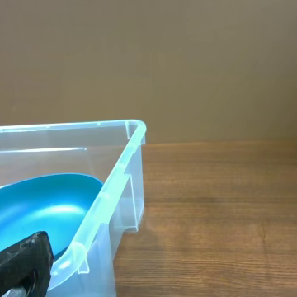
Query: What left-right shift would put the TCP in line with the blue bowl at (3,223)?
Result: Left: 9.6 in.
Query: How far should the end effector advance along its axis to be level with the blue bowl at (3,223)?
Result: 8.1 in.
